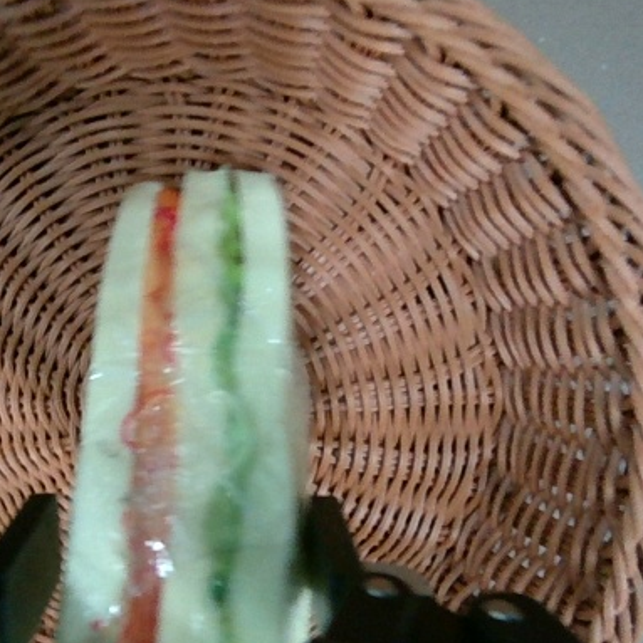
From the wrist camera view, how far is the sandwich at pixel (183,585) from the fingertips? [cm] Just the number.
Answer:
3.2
